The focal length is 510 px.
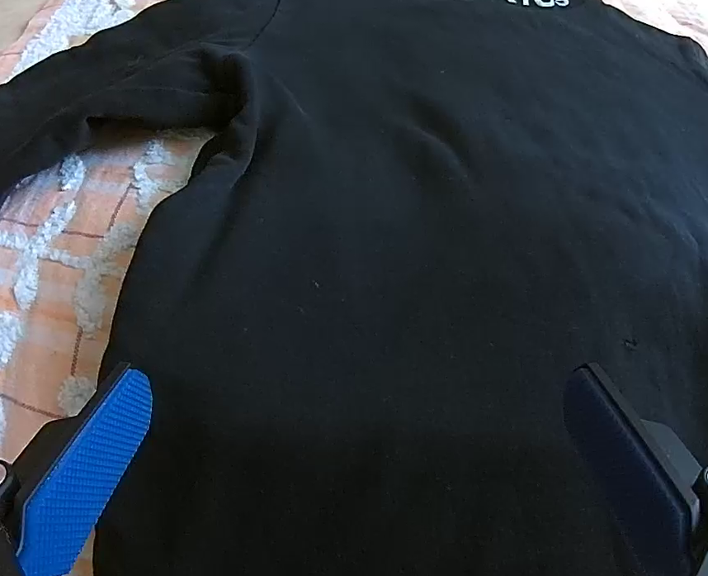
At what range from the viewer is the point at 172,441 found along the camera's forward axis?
5.85 inches

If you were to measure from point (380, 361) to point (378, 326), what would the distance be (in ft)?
0.04

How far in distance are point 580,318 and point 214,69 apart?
0.20 meters

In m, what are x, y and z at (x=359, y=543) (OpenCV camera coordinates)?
(0.002, 0.079, 0.143)

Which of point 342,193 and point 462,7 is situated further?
point 462,7

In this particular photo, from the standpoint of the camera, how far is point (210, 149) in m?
0.21

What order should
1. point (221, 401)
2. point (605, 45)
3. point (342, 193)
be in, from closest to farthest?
1. point (221, 401)
2. point (342, 193)
3. point (605, 45)

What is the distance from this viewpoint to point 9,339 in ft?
0.56

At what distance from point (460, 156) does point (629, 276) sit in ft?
0.31

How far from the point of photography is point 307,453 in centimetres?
15.1

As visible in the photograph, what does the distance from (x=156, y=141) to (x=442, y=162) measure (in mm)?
139

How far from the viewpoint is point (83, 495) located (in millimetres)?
82

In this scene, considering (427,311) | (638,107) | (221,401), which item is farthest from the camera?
(638,107)

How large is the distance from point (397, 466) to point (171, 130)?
0.19 metres

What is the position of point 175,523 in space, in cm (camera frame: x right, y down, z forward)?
(-5.5, 7.5, 14.1)

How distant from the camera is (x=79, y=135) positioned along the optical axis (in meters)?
0.19

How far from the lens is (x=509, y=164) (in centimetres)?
22.6

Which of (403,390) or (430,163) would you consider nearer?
(403,390)

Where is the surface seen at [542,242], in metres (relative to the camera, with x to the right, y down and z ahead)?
(0.076, -0.017, 0.196)

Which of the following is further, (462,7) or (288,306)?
(462,7)

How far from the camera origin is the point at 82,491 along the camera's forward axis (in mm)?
82

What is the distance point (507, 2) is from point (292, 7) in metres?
0.17

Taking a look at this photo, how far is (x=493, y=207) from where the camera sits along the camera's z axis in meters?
0.21
